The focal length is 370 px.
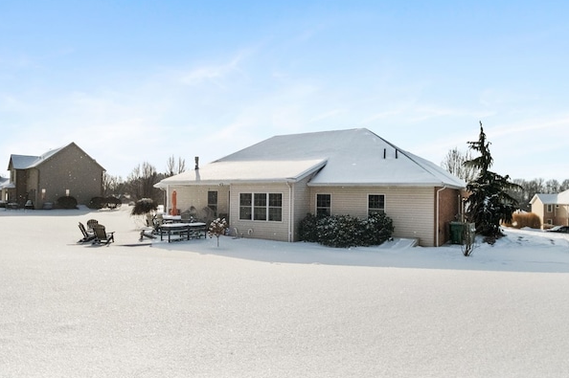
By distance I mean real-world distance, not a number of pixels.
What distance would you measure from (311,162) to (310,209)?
104 inches

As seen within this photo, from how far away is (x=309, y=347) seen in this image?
15.3 ft

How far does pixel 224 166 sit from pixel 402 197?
10274 millimetres

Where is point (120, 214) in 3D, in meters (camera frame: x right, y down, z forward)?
(-15.15, 2.38, 34.28)

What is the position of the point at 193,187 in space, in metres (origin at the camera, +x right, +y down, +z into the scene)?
(-4.94, -0.11, 20.24)

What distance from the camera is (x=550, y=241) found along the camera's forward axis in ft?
58.2

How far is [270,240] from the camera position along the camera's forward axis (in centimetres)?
1682

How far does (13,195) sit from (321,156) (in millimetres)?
40460

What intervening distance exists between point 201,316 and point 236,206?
485 inches

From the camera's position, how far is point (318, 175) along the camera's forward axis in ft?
58.8

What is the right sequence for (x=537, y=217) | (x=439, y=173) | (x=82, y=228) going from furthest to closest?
(x=537, y=217) > (x=439, y=173) > (x=82, y=228)

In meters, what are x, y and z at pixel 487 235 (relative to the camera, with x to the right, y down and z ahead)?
(10.62, 2.46, 19.28)

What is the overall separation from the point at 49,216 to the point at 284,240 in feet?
77.2

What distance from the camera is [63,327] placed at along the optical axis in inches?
208

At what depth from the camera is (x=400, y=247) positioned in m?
14.6

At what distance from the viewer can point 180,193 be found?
20765 mm

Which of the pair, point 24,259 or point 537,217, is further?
point 537,217

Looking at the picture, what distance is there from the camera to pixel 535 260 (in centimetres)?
1239

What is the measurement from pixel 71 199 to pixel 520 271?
1697 inches

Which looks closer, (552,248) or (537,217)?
(552,248)

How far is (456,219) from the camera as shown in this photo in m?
19.0

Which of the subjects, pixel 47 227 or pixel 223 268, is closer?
pixel 223 268

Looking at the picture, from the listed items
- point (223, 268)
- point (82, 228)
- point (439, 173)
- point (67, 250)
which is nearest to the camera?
point (223, 268)
